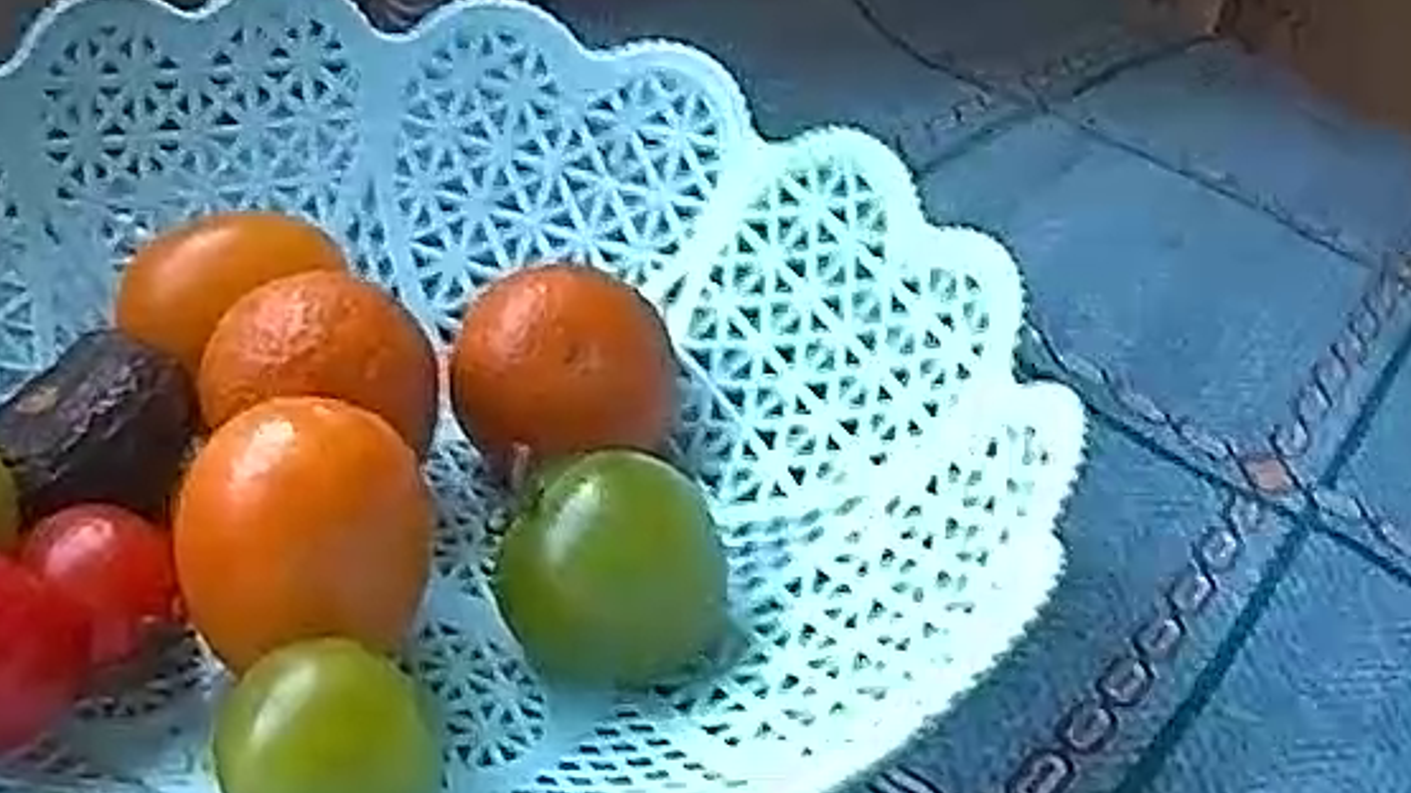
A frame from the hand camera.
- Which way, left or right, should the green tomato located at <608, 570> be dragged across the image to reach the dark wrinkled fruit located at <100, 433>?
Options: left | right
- left
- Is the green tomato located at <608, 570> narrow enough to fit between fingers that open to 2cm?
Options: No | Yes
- No
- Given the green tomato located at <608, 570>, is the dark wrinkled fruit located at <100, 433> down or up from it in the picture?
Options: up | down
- up
